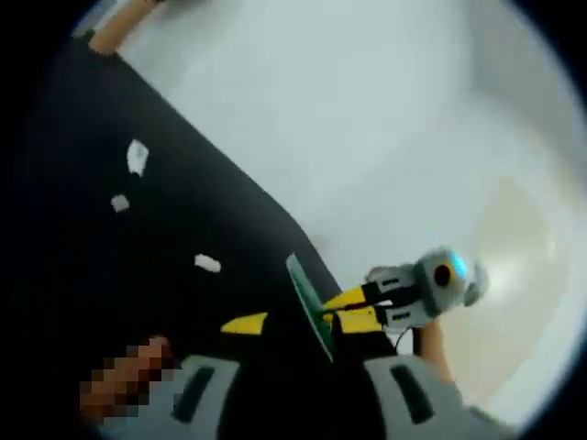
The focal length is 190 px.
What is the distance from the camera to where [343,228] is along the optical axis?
2.443 ft

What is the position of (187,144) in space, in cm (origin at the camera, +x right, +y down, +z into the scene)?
(-21.2, -14.4, 28.8)

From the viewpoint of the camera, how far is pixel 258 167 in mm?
579

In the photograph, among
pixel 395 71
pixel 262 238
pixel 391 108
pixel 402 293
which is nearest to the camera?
pixel 402 293

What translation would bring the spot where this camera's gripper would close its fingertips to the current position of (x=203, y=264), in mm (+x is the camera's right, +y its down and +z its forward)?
(-85, -13, 27)

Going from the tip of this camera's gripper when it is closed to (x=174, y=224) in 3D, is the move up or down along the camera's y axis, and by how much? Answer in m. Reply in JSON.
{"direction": "up", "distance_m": 0.049}

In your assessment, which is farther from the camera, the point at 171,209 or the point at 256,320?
the point at 171,209

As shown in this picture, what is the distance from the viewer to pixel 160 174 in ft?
0.55

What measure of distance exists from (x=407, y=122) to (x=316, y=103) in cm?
48.8

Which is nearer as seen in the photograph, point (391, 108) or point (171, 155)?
point (171, 155)

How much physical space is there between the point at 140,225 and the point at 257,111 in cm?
45.6

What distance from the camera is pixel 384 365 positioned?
0.05 m

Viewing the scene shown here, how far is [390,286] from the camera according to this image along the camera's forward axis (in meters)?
0.19

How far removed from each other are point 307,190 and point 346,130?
0.893 feet

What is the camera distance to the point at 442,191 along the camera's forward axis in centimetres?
61.2

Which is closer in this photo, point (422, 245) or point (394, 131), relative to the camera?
point (422, 245)

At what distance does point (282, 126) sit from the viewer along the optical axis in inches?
20.19

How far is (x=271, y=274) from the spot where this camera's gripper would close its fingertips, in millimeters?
151

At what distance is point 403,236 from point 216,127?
0.69 m

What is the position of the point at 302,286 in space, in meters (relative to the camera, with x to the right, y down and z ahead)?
(0.000, 0.062, 0.179)

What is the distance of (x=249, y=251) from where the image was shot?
255mm

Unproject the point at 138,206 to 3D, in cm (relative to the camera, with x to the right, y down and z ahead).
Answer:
(-13.4, -1.3, 11.5)

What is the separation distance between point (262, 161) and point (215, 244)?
0.44 metres

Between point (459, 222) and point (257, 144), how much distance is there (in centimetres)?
75.6

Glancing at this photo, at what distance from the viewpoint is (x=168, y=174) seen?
0.598ft

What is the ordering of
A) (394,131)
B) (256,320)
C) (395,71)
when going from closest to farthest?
(256,320), (395,71), (394,131)

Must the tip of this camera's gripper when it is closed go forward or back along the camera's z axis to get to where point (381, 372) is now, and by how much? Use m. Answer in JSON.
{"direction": "back", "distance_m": 0.077}
